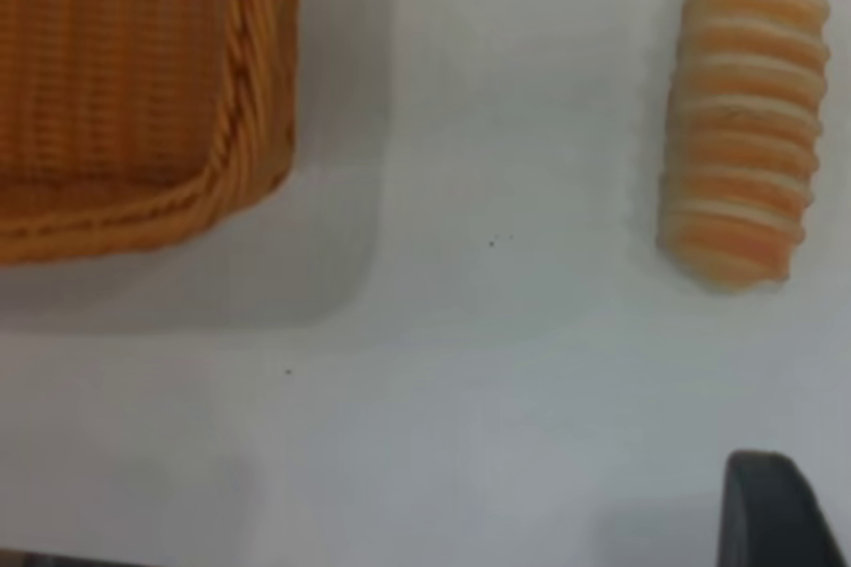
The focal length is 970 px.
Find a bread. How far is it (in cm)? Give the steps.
Location: (749, 82)
Edges: (669, 112), (821, 128)
Apparent size = sqrt((821 - 669)^2 + (128 - 112)^2) = 153 px
Physical size ≈ 6.1 cm
Distance from the camera = focal length * physical size / apparent size = 970 * 6.1 / 153 = 38.7 cm
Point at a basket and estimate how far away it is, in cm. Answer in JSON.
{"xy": [151, 0], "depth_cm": 44.2}
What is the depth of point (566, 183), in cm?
42.8
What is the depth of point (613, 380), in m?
0.41
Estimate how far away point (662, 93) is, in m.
0.44
